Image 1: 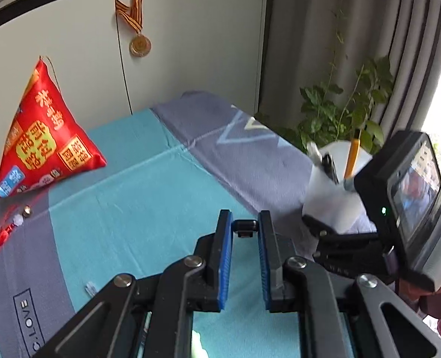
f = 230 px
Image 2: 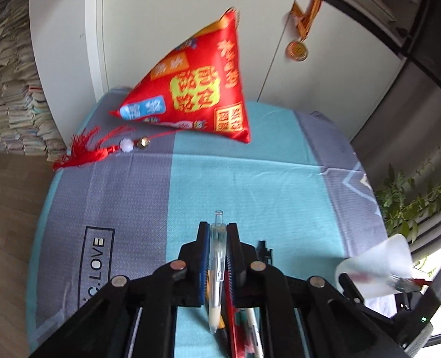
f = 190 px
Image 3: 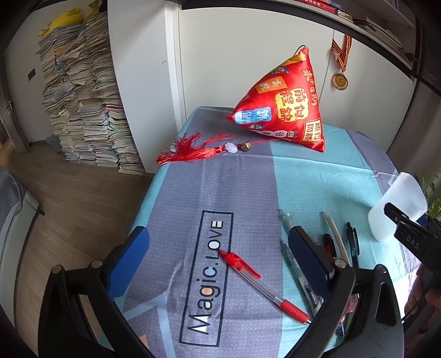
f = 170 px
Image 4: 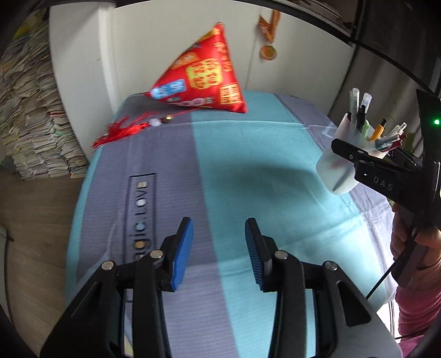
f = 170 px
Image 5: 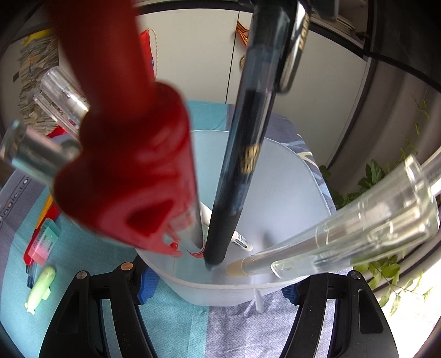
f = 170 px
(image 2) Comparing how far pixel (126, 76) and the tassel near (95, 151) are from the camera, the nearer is the tassel near (95, 151).
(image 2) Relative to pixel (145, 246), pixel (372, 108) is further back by 40.9 cm.
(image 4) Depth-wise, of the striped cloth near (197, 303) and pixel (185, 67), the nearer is the striped cloth near (197, 303).
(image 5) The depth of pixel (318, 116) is 54.6 cm.
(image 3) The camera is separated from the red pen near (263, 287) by 14.5 cm.
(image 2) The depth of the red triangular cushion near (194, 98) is 22.1 cm.
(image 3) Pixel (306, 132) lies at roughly 26.5 cm from the camera.
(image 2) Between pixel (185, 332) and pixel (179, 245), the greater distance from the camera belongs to pixel (179, 245).
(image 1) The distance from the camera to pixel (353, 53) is 53.7 cm.
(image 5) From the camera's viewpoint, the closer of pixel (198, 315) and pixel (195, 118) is pixel (198, 315).
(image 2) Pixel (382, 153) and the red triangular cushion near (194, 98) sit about 84.5 cm from each other.
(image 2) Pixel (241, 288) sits 7.1 cm from the camera.
